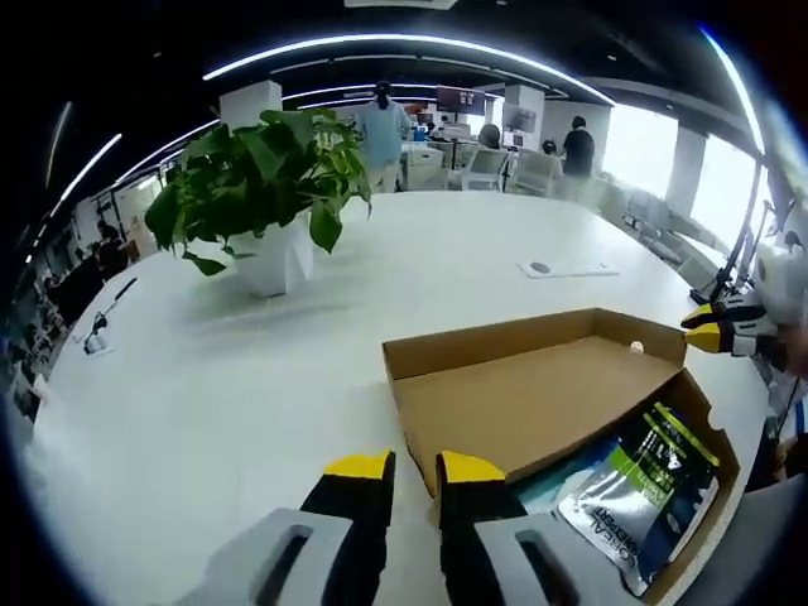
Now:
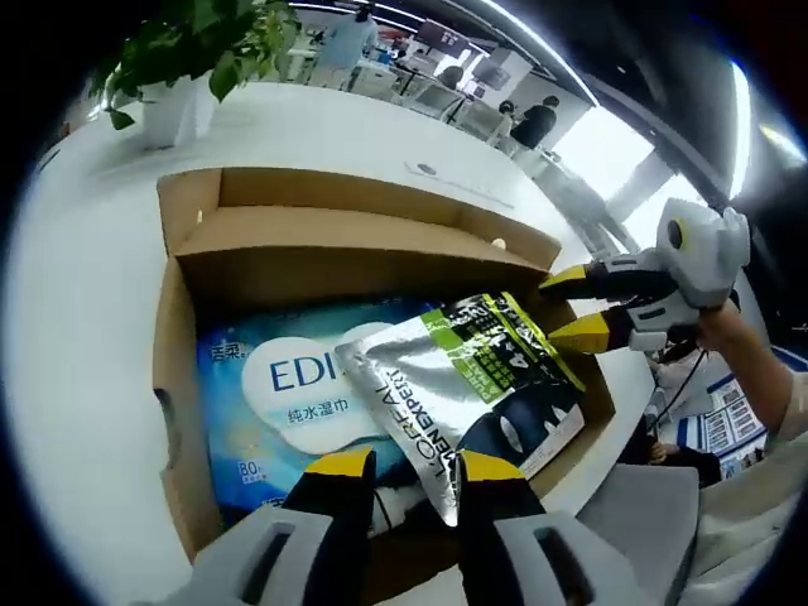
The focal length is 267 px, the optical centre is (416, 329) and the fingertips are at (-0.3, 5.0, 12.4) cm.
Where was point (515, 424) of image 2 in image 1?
[675, 514]
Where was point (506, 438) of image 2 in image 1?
[671, 527]
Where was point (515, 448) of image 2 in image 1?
[676, 531]
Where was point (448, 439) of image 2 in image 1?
[637, 542]
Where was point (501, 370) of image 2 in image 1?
[664, 477]
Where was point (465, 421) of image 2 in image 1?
[646, 526]
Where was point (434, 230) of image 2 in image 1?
[582, 352]
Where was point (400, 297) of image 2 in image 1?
[589, 445]
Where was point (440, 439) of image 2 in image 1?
[631, 543]
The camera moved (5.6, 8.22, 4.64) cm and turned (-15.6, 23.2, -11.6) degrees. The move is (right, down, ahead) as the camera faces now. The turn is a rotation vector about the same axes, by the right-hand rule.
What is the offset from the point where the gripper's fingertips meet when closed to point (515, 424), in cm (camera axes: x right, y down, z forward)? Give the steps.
Same point in image 1: (675, 514)
Lens distortion: too large to triangulate
Estimated depth: about 14.9 cm
Right of the camera: about 6.1 cm
Down from the camera: about 5.9 cm
Offset = (right, down, depth) - fingertips = (6.1, 5.9, 14.9) - (-0.3, 5.0, 12.4) = (6.4, 0.9, 2.5) cm
Between the fingers? no
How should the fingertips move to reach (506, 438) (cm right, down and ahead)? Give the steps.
Same point in image 1: (671, 527)
Lens distortion: too large to triangulate
Estimated depth: about 14.2 cm
Right of the camera: about 5.3 cm
Down from the camera: about 6.4 cm
Offset = (right, down, depth) - fingertips = (5.3, 6.4, 14.2) - (-0.3, 5.0, 12.4) = (5.6, 1.4, 1.8) cm
Between the fingers? no
